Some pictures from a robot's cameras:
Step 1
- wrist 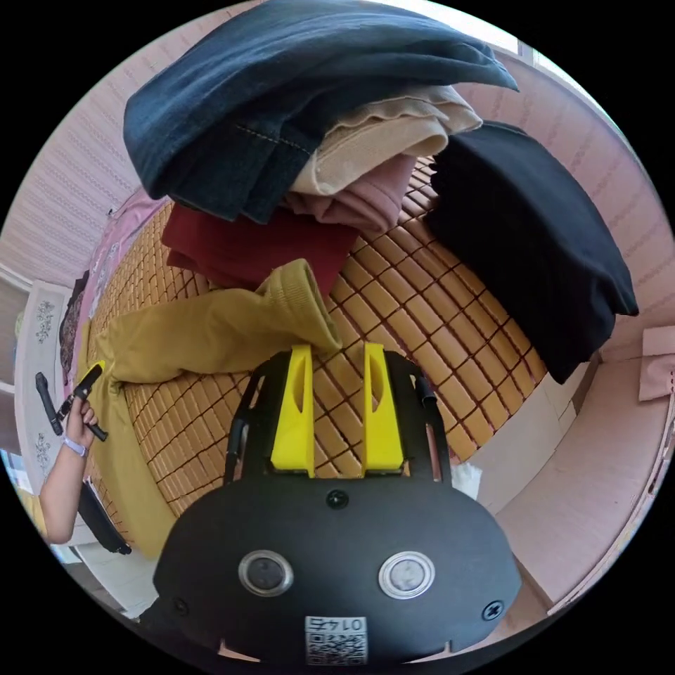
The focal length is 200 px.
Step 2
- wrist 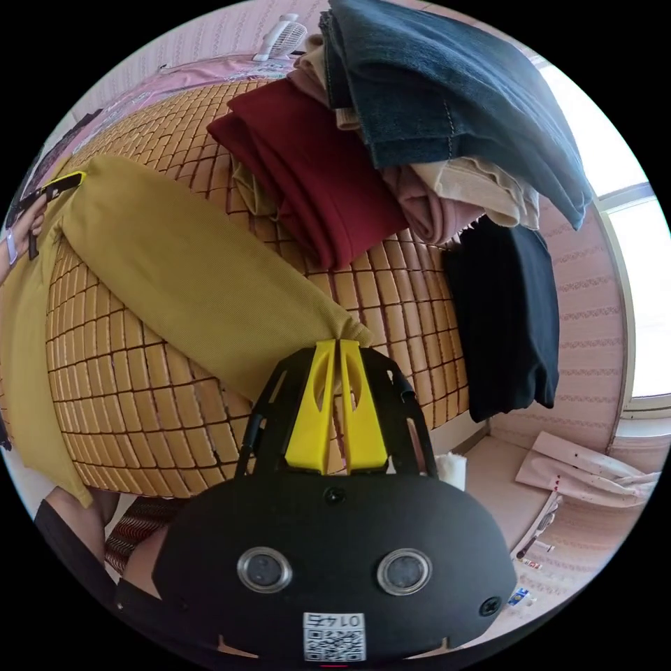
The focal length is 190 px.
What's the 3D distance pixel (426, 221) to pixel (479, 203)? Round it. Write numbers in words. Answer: Five centimetres
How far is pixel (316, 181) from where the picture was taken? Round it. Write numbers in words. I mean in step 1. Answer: Nine centimetres
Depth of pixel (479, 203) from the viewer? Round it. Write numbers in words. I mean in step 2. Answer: Eleven centimetres
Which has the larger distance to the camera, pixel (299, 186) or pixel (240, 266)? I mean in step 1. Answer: Pixel (240, 266)
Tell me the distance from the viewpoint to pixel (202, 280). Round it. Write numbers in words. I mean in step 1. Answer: Twenty-four centimetres
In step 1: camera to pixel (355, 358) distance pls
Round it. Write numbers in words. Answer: Eighteen centimetres
